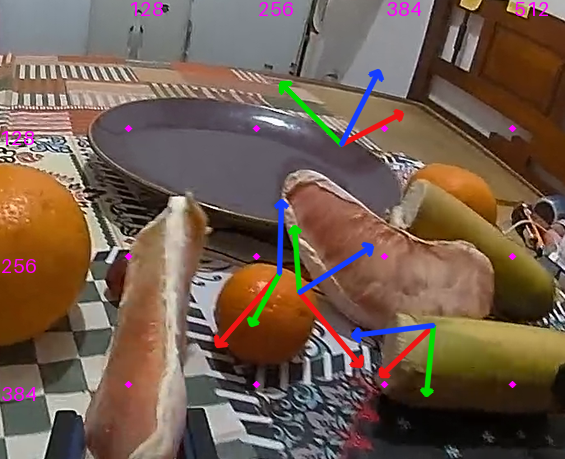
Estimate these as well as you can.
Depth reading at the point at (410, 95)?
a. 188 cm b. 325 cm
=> a
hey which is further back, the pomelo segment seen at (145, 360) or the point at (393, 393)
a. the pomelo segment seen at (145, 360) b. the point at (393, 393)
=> b
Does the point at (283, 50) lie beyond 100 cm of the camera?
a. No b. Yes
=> b
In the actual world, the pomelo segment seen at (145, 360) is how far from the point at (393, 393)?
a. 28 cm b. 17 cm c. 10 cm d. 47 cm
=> c
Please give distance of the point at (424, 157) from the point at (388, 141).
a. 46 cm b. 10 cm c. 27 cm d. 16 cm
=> b
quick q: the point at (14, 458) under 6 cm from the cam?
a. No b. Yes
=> a
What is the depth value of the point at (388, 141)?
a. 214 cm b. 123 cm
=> b
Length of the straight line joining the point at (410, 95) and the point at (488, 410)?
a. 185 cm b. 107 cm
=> a
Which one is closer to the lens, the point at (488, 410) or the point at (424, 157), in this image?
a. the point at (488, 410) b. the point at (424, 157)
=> a
